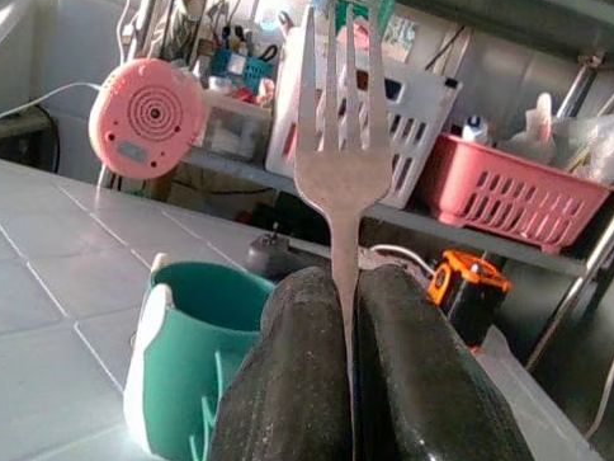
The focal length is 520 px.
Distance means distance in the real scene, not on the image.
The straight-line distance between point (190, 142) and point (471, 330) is 42.1cm.
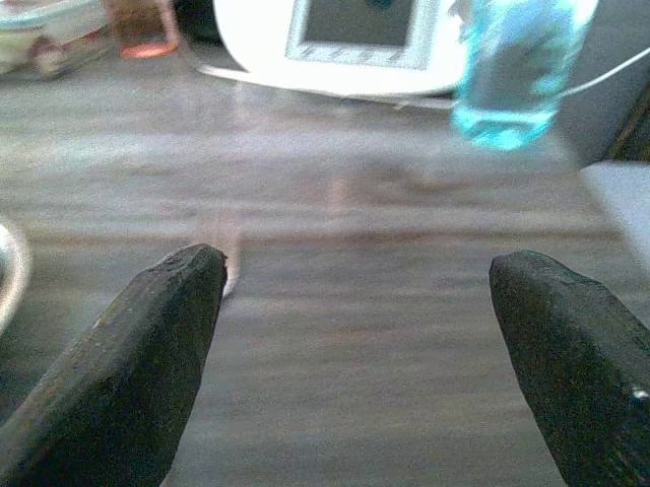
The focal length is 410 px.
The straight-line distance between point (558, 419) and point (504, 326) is 2.5cm.
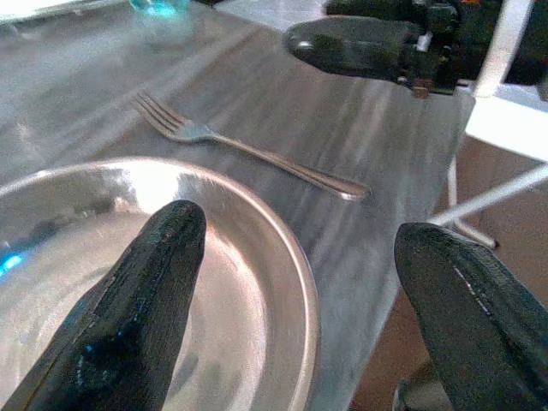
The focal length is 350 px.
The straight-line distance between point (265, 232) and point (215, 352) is 5.7cm.
